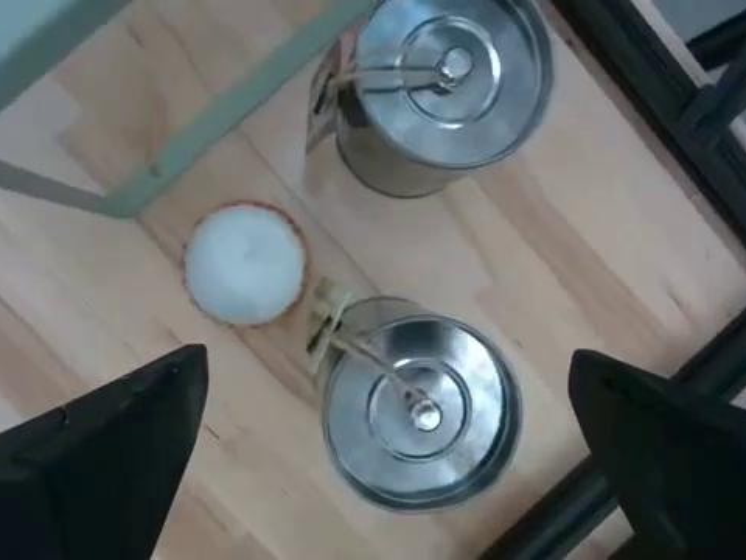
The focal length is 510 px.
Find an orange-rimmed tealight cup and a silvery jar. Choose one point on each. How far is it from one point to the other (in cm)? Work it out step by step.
Orange-rimmed tealight cup: at (244, 266), depth ≈ 23.9 cm
Silvery jar: at (418, 408), depth ≈ 19.0 cm
Gap across the image ≈ 9.3 cm
Depth gap = 23.9 - 19.0 = 4.9 cm
Distance = √(gap across the image² + depth gap²) = √(9.3² + 4.9²) = 10.5 cm
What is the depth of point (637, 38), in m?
0.265
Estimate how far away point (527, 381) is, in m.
0.286
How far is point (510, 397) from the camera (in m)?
0.198
